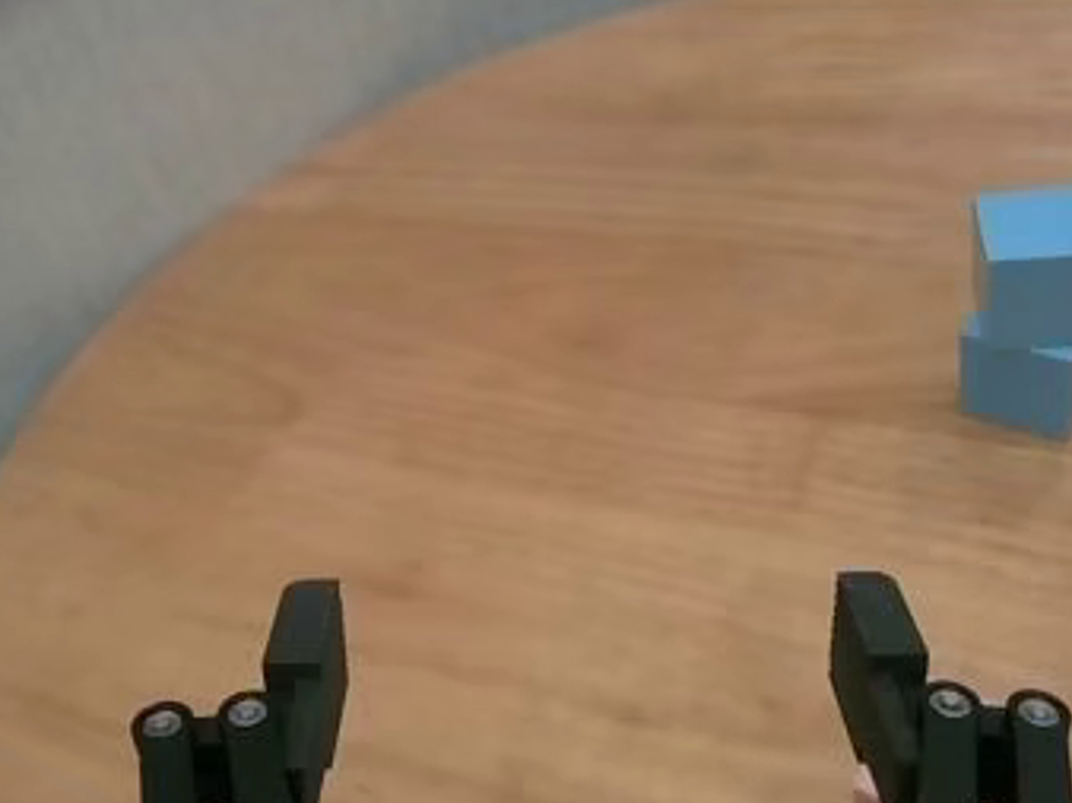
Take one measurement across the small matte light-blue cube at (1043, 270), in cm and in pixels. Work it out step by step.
Physical size ≈ 4.0 cm
Edges: (1040, 190), (1047, 345)
Size in pixels = √((1047 - 1040)² + (345 - 190)²) = 155 px
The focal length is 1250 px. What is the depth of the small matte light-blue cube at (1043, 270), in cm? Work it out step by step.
Depth = focal length × physical size / size in pixels = 1250 × 4.0 / 155 = 32.3 cm
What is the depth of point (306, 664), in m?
0.153
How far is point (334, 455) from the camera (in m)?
0.396
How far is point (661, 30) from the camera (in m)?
0.581
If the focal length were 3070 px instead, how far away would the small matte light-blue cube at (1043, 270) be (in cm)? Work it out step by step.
Depth = focal length × physical size / size in pixels = 3070 × 4.0 / 155 = 79.2 cm
